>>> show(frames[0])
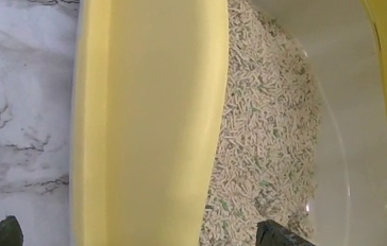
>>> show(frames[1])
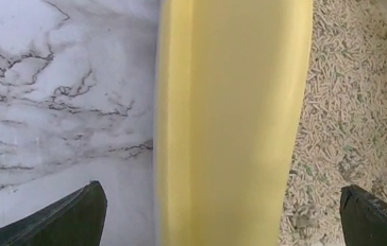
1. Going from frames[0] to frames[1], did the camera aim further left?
Yes
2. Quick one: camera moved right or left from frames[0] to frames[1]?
Left
